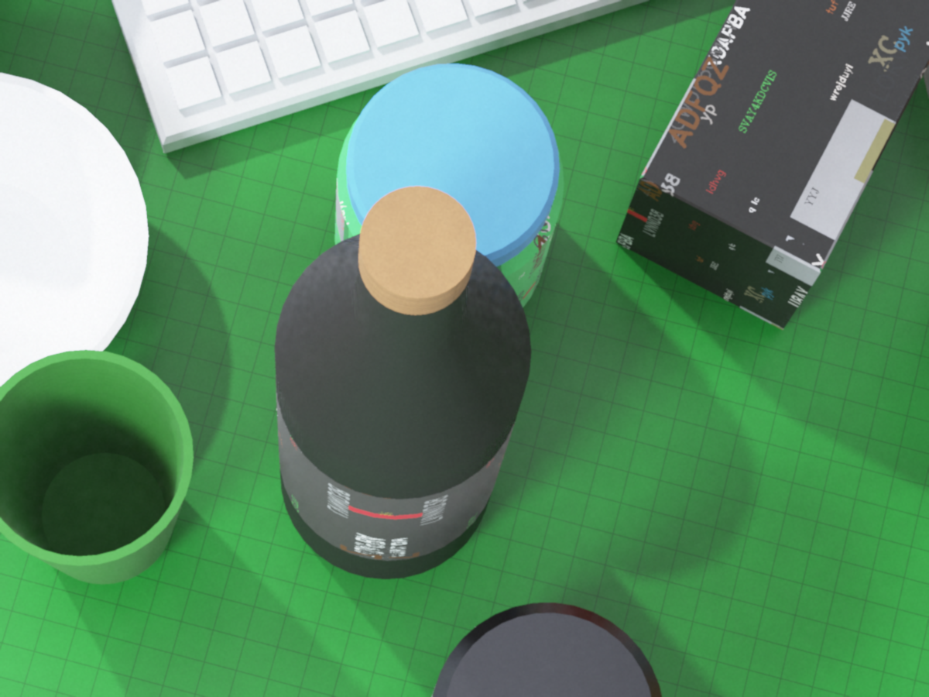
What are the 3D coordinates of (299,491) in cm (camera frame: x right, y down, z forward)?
(-5.4, 4.7, 93.8)

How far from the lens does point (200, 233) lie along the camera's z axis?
1.042 meters

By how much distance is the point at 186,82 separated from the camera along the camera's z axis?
1038 mm

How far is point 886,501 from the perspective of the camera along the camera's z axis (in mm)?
1032

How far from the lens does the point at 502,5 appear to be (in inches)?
41.40

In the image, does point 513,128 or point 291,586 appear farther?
point 291,586

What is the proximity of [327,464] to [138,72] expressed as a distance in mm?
246

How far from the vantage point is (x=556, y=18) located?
1.056 metres

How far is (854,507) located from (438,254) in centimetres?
34.3

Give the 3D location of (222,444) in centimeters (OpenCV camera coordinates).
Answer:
(-8.7, 3.5, 102.4)

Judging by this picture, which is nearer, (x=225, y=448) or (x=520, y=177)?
(x=520, y=177)

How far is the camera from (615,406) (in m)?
1.035

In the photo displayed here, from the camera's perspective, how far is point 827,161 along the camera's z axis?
38.47 inches

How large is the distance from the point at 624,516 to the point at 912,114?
0.622ft

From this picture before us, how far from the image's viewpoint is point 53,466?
3.298 ft

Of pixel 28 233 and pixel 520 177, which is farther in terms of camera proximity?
pixel 28 233

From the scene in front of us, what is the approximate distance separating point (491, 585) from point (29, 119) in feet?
0.769
